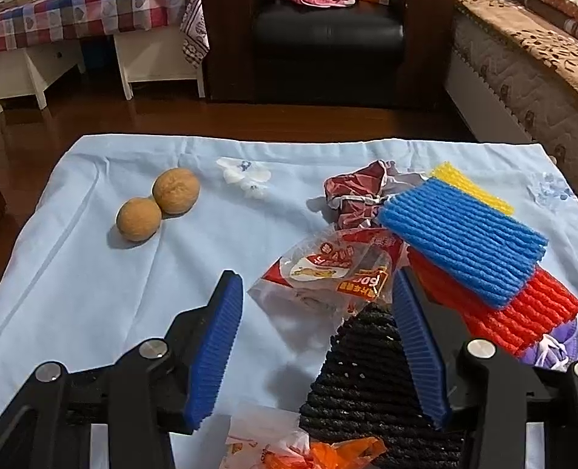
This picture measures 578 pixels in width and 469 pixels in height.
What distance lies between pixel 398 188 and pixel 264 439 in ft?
0.633

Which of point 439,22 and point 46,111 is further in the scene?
point 46,111

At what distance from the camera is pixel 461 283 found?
0.568ft

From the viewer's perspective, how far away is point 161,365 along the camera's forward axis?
76 millimetres

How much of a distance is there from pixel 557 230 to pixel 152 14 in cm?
141.5

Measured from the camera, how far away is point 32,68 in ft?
4.363

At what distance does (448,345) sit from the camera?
8.1 centimetres

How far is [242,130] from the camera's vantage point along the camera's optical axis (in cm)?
127.4

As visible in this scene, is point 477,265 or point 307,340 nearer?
point 477,265

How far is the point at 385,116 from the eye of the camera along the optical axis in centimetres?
131.0

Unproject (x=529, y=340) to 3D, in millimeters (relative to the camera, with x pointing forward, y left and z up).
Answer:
(149, -114, -56)

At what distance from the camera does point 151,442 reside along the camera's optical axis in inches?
2.20

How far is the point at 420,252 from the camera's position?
18.9 centimetres

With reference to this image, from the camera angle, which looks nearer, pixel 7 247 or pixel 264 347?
pixel 264 347

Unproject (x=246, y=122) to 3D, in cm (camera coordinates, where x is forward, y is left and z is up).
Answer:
(130.6, 15.8, 40.2)

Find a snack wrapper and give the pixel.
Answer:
(338, 274)

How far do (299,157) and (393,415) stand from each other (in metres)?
0.237

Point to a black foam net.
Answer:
(380, 395)

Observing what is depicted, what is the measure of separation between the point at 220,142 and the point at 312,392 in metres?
0.245

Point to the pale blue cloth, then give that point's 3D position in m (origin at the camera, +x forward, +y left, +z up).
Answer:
(31, 298), at (0.230, 0.193, -0.055)
